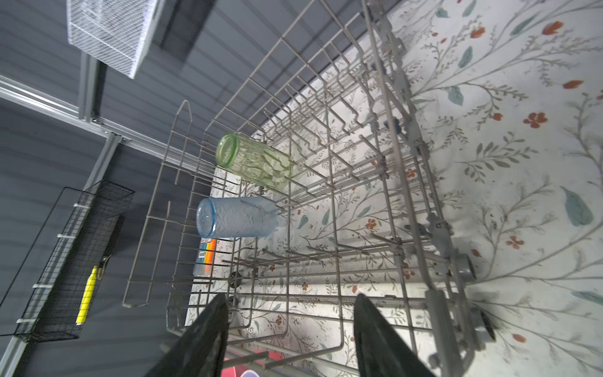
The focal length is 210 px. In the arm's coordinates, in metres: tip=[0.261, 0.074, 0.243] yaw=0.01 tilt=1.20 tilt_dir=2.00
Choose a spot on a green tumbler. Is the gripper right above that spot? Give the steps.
Green tumbler: at (262, 165)
Going straight down, the gripper lands at: (443, 313)
Gap right in the image ≈ -0.188 m
Gap up in the image ≈ 0.229 m
Image right, in the arm's axes = (cos(yaw), sin(yaw)) = (cos(0.01), sin(0.01)) = (1.000, 0.010)
Image up, in the arm's axes = (-sin(yaw), cos(yaw)) = (-0.010, 1.000)
Move = gap right · image right + gap up · image up = -0.188 · (1.000, 0.010) + 0.229 · (-0.010, 1.000) = (-0.190, 0.227) m
New position = tip + move = (0.261, 0.074) + (-0.190, 0.227) = (0.071, 0.301) m
Distance to move = √((-0.190)² + 0.227²) = 0.296 m
Lined up (within 0.02 m)? 0.296 ≥ 0.02, so no
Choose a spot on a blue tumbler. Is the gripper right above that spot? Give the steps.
Blue tumbler: at (229, 217)
Going straight down, the gripper lands at: (443, 313)
Gap right in the image ≈ -0.247 m
Gap up in the image ≈ 0.142 m
Image right, in the arm's axes = (cos(yaw), sin(yaw)) = (cos(0.01), sin(0.01)) = (1.000, 0.010)
Image up, in the arm's axes = (-sin(yaw), cos(yaw)) = (-0.010, 1.000)
Move = gap right · image right + gap up · image up = -0.247 · (1.000, 0.010) + 0.142 · (-0.010, 1.000) = (-0.248, 0.140) m
New position = tip + move = (0.261, 0.074) + (-0.248, 0.140) = (0.013, 0.214) m
Distance to move = √((-0.248)² + 0.140²) = 0.285 m
Lined up (within 0.02 m)? 0.285 ≥ 0.02, so no
